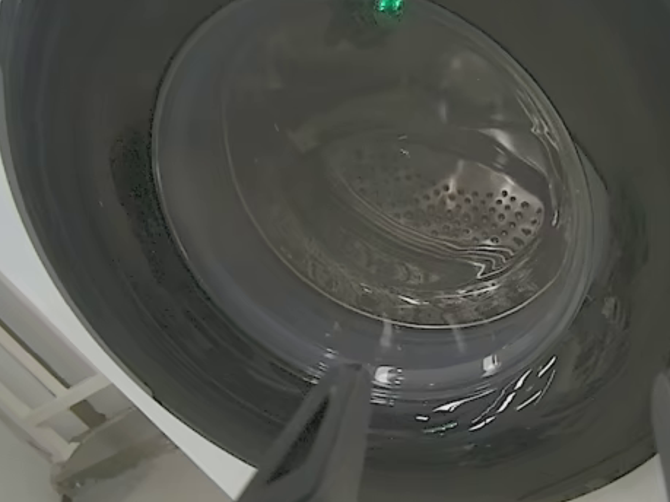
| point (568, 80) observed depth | 35 centimetres |
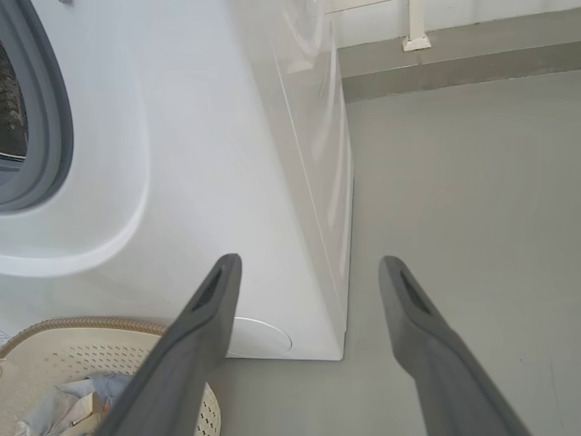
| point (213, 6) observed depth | 16 centimetres |
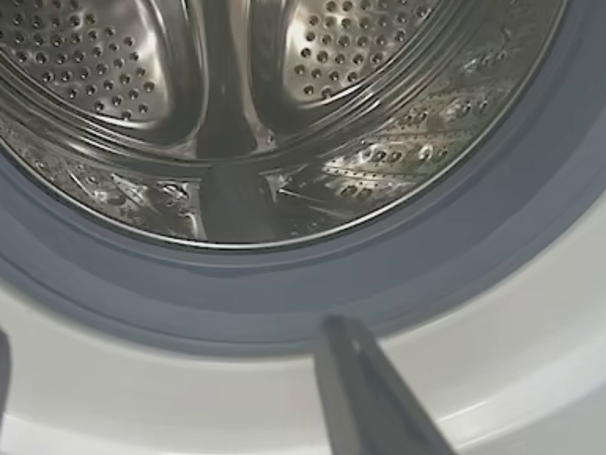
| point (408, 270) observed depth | 37 centimetres |
